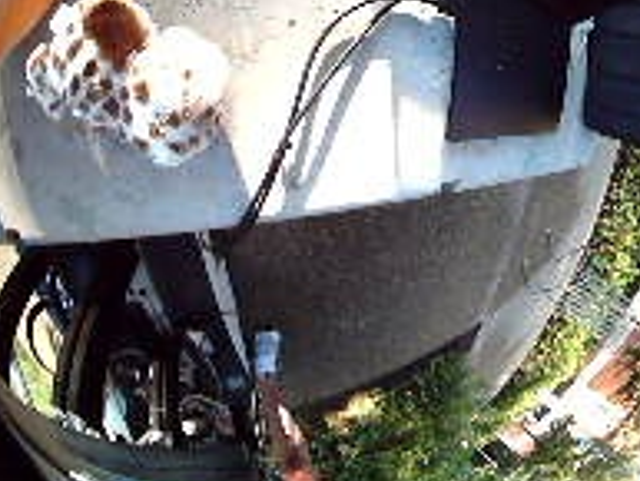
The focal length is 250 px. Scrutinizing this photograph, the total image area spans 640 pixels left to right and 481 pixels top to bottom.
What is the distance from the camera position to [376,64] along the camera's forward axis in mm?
203

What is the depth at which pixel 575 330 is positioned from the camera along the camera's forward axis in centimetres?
280.3

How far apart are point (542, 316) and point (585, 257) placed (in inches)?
44.66

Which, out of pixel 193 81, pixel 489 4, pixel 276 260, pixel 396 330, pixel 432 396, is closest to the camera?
pixel 193 81

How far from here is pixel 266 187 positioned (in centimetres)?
23.6

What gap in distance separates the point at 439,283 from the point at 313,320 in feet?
2.23

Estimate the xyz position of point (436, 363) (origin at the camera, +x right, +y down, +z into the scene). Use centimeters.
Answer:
(83.2, 101.3, 179.1)

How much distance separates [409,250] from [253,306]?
0.67 meters

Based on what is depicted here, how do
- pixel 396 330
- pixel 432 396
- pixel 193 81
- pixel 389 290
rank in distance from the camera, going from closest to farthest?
pixel 193 81, pixel 389 290, pixel 396 330, pixel 432 396

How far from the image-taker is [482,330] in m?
1.87

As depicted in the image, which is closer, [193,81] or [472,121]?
[193,81]

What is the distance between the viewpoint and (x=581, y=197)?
154.0 cm

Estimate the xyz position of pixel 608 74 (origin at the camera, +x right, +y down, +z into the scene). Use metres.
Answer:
(0.639, -0.332, 0.220)

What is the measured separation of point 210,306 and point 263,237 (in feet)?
1.13

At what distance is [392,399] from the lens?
166.3 centimetres

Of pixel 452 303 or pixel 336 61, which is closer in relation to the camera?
pixel 336 61

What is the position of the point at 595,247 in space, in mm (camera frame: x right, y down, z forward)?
(3801, 423, 2226)

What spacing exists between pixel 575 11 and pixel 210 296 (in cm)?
90.4

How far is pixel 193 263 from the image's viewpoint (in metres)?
0.49

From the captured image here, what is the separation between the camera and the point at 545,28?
0.623ft

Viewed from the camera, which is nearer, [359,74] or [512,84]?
[359,74]

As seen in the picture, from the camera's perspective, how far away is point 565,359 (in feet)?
9.96

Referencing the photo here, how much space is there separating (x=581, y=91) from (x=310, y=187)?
69.2cm
